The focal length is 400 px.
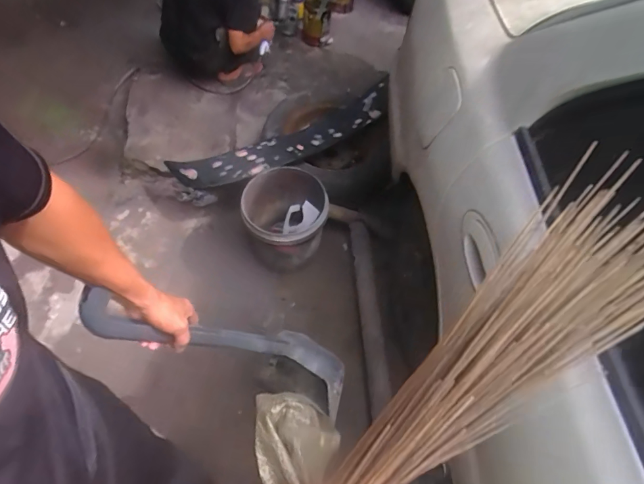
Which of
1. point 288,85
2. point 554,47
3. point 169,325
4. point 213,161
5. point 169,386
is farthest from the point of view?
point 288,85

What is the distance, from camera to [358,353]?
1.363 m

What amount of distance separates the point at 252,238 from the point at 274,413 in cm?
123.2

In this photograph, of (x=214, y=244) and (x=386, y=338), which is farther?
(x=214, y=244)

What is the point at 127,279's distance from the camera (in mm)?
546

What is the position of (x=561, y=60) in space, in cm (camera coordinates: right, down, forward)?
(48.1, -36.5, 80.5)

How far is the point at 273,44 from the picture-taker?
210.3 cm

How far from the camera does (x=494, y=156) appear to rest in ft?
2.549

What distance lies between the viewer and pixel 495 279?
246 mm

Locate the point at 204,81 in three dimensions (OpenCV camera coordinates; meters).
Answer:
(-0.589, -0.806, 2.012)

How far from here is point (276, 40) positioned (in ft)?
6.908

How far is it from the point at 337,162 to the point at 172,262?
2.542 feet

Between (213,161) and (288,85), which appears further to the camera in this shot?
(288,85)

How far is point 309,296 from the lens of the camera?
1.447 metres

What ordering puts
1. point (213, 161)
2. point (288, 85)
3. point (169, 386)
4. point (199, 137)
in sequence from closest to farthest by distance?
point (169, 386)
point (213, 161)
point (199, 137)
point (288, 85)

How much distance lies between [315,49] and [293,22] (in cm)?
19.6

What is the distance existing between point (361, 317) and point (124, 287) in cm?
94.0

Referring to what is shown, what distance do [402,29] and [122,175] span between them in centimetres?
175.6

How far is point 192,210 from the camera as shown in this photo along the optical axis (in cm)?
170.1

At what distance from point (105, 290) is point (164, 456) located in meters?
0.277

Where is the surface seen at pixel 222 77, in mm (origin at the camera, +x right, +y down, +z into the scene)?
(-493, -814, 1984)

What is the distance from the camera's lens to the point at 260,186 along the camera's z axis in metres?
1.457

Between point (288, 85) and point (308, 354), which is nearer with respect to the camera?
point (308, 354)
